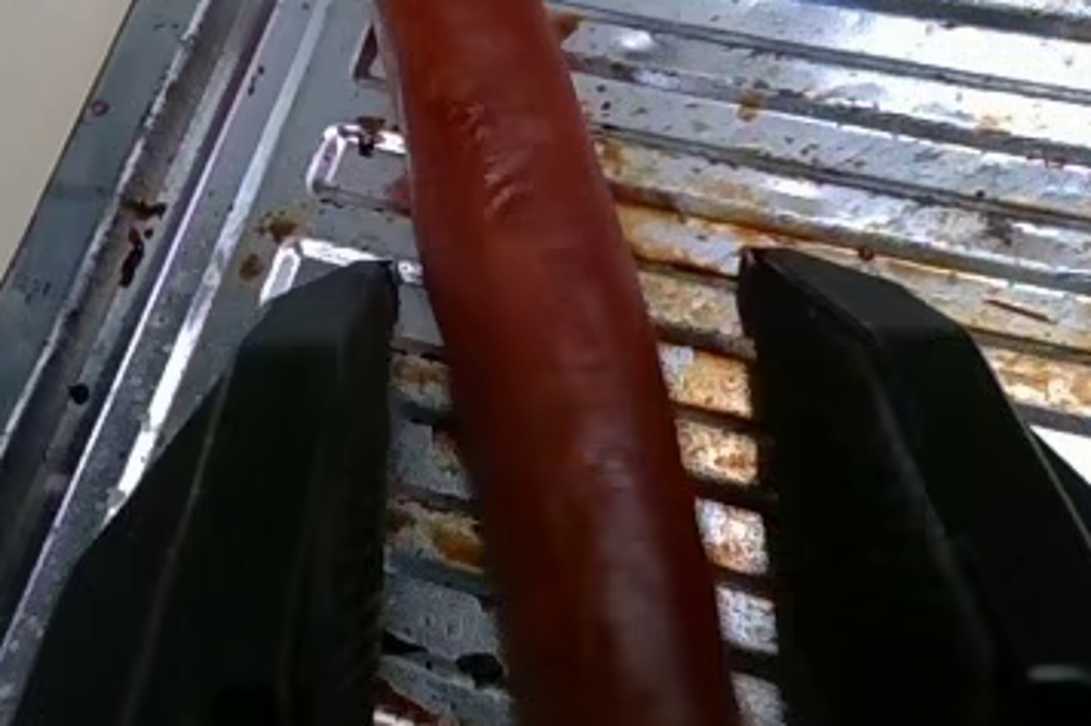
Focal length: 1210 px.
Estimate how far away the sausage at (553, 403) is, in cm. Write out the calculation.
Real span ≈ 1.6 cm
Edges: (457, 423), (661, 382)
Span in pixels = √((661 − 457)² + (423 − 382)²) = 208 px
Depth = focal length × real span / span in pixels = 1210 × 1.6 / 208 = 9.3 cm
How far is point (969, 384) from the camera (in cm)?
7.5
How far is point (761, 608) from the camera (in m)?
0.10
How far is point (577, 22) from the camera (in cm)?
12.9
